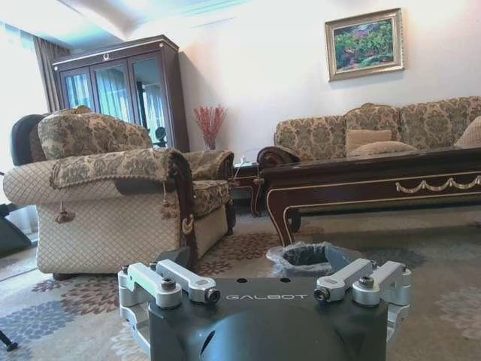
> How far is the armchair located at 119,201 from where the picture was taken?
59.9 inches
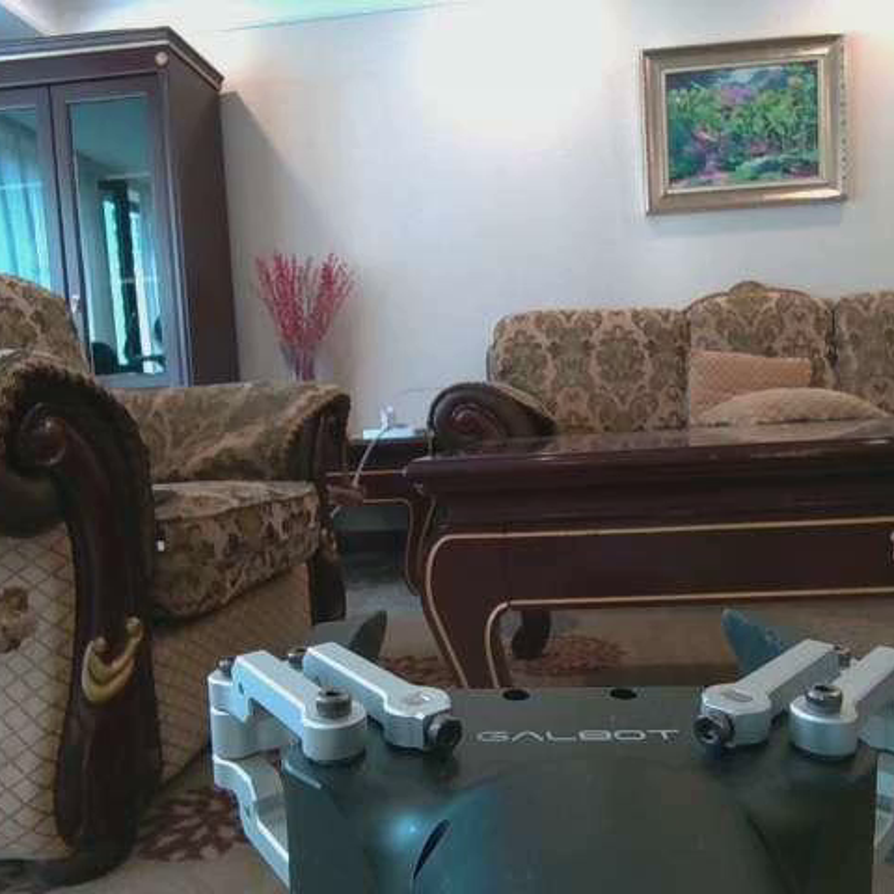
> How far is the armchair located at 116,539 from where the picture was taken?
38.0 inches
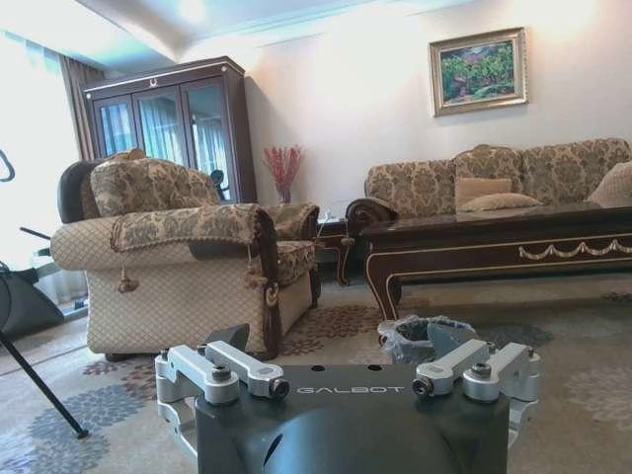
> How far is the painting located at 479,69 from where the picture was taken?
135.0 inches
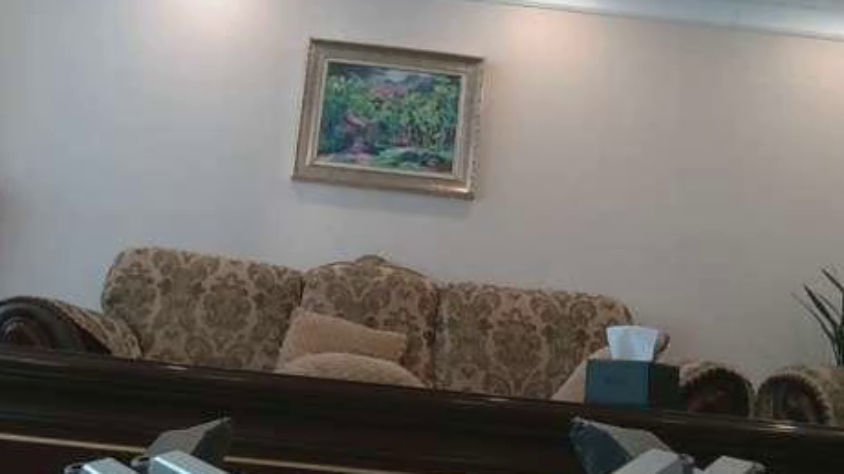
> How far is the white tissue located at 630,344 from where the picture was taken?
51.9 inches
